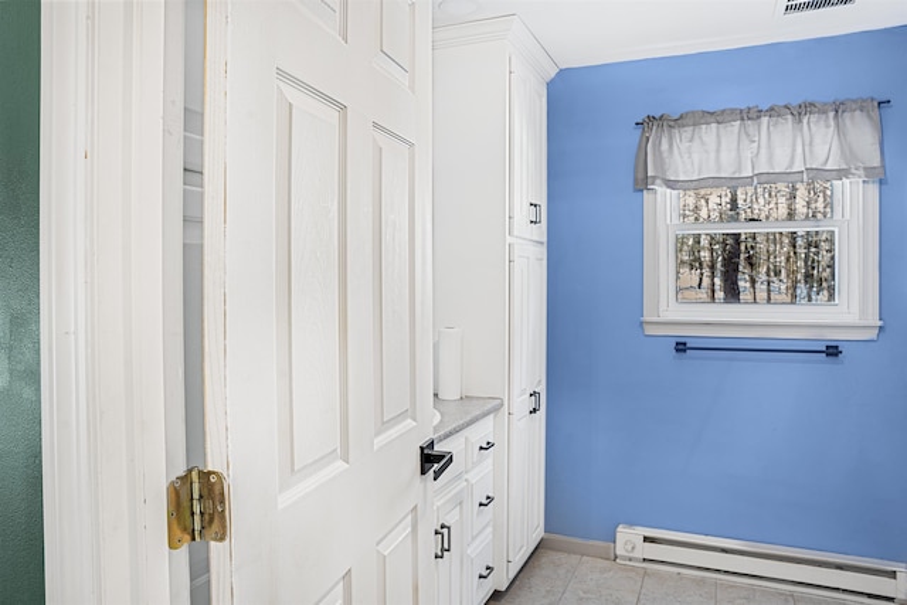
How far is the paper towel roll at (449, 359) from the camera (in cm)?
269.3
